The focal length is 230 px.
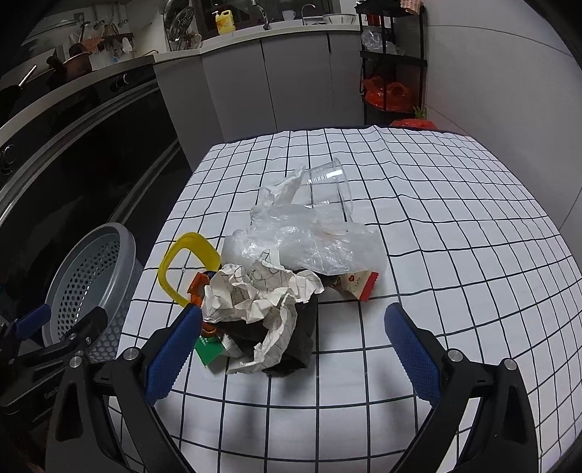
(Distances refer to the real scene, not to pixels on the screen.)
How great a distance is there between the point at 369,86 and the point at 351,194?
36.83 inches

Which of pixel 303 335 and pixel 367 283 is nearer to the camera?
pixel 303 335

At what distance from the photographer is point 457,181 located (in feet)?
0.988

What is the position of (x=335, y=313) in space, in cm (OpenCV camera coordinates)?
(4.0, 6.9, 19.2)

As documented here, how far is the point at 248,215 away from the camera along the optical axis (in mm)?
301

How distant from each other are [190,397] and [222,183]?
1.062 feet

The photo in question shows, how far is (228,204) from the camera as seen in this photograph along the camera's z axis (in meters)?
0.328

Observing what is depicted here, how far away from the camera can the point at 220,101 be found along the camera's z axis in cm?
114.5

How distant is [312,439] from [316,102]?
139.8 centimetres

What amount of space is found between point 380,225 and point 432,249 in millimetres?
69

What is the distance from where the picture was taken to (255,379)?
15.9 centimetres

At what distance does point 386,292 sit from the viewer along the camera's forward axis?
196mm

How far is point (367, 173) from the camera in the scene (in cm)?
33.2

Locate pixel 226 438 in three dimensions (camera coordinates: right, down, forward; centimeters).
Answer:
(-5.3, 16.1, 12.2)

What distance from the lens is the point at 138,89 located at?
0.530 m

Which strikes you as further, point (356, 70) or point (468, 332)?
point (356, 70)

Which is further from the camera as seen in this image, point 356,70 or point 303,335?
point 356,70
